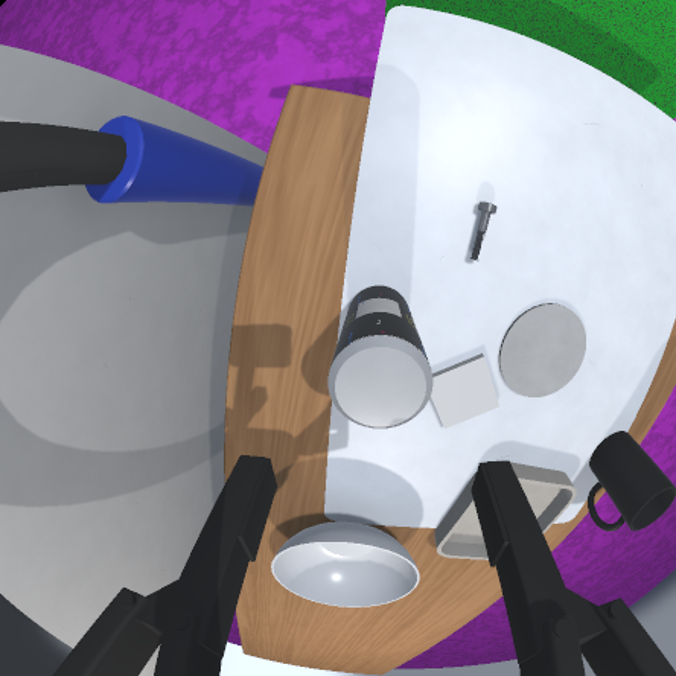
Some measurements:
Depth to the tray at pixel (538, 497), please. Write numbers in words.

three hundred eighty-one millimetres

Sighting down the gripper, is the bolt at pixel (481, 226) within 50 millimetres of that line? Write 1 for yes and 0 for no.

0

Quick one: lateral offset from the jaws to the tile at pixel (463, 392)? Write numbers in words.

right: eighty-two millimetres

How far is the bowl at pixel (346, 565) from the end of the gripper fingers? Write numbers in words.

four hundred thirty-four millimetres

